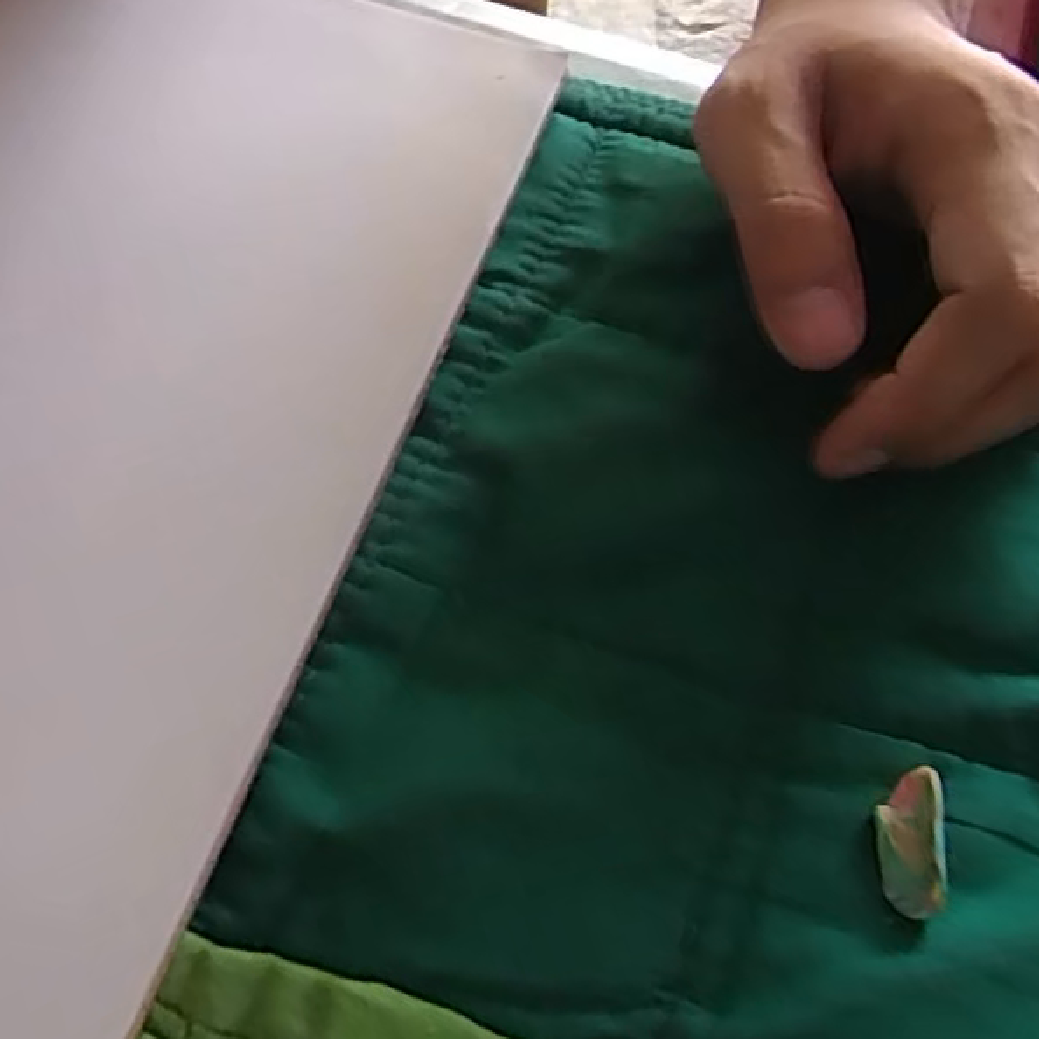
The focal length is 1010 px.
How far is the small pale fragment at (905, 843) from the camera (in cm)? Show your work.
Edge pixels: (907, 771), (913, 921)
Real size ~ 2.8 cm
Size in pixels = sqrt((913 - 907)**2 + (921 - 771)**2) = 150 px
Depth = focal length * real size / size in pixels = 1010 * 2.8 / 150 = 18.9 cm
